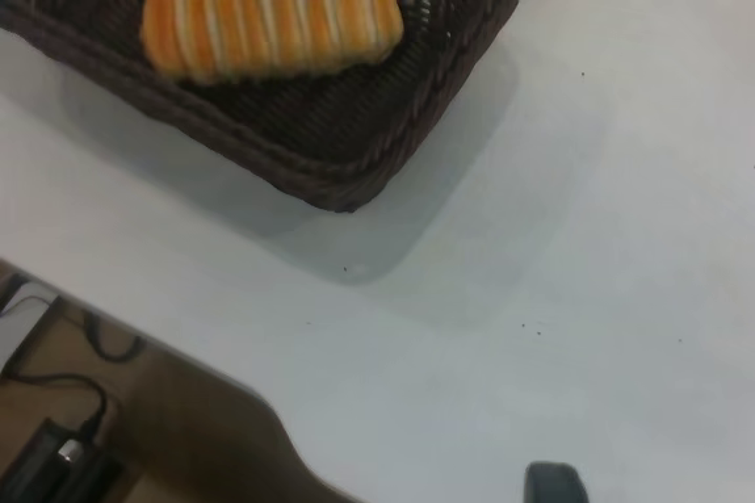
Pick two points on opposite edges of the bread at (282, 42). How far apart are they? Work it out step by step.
Real span ≈ 14.6 cm
Edges: (142, 42), (399, 42)
Span in the image = 399 - 142 = 257 px
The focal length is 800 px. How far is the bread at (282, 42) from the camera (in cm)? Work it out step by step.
Distance from the camera = focal length * real span / span in the image = 800 * 14.6 / 257 = 45.4 cm
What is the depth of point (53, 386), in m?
1.445
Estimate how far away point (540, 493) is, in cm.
11.4
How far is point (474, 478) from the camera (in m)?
0.418
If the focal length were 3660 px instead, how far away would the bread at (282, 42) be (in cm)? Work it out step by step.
Distance from the camera = focal length * real span / span in the image = 3660 * 14.6 / 257 = 207.9 cm
